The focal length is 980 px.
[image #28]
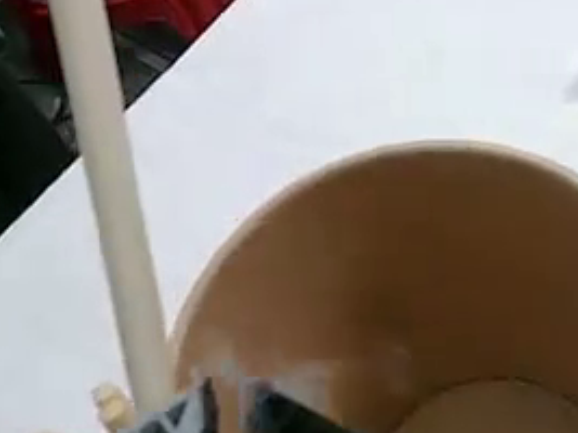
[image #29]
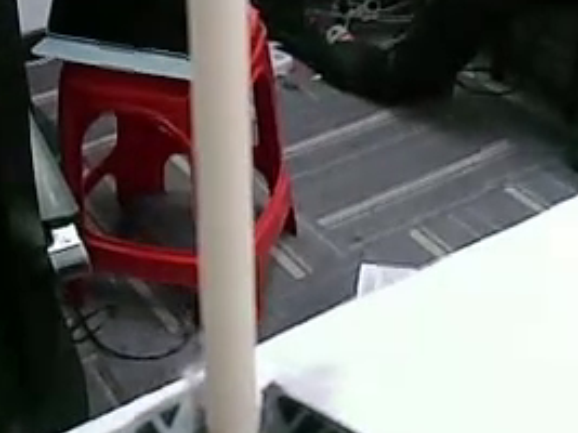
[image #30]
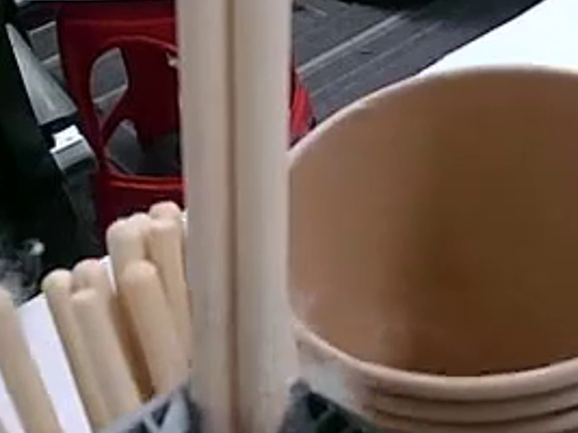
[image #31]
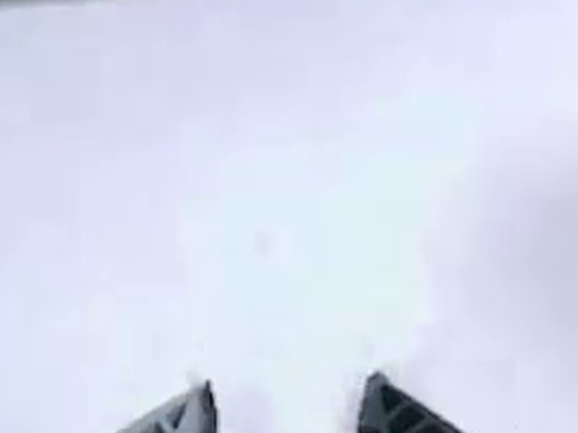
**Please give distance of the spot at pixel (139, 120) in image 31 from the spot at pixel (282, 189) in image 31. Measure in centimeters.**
Approx. 6.6 cm

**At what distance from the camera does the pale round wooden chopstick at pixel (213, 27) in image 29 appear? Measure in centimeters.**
Approx. 11.0 cm

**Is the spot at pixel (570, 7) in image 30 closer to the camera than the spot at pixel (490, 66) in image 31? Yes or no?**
No

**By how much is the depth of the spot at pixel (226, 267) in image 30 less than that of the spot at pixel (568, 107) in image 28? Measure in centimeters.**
22.1 cm

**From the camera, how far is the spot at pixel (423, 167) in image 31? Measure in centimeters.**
Approx. 34.0 cm

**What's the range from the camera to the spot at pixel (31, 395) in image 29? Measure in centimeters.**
Approx. 70.4 cm

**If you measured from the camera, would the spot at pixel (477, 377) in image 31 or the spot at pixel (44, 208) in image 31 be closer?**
The spot at pixel (477, 377) in image 31

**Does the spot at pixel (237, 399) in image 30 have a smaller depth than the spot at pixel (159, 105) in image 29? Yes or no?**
Yes

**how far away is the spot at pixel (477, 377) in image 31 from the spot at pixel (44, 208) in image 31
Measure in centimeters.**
Approx. 15.9 cm

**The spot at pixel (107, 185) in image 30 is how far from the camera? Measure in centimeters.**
Approx. 112.8 cm

